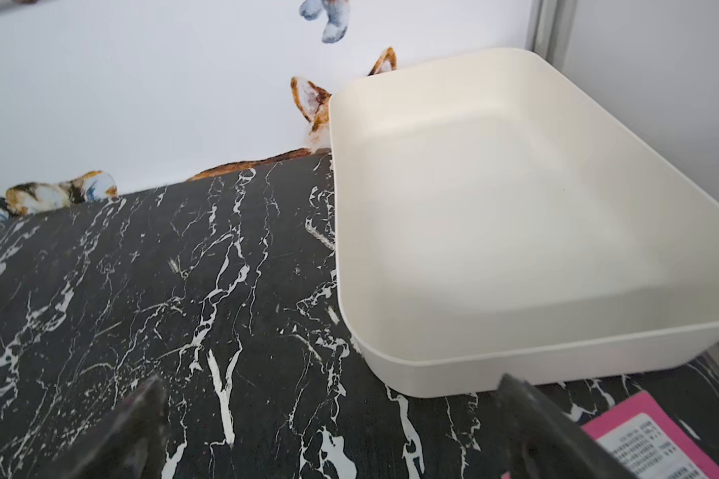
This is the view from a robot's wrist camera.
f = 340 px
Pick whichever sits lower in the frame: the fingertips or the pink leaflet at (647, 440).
The pink leaflet at (647, 440).

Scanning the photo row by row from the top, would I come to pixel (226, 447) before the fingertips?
No.

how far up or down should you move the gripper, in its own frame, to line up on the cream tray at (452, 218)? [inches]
Down: 3.2 inches.

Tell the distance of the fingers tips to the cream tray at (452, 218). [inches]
11.0 inches.

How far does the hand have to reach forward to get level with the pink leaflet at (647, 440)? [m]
0.058 meters.

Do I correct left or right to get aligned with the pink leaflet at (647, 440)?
Right.

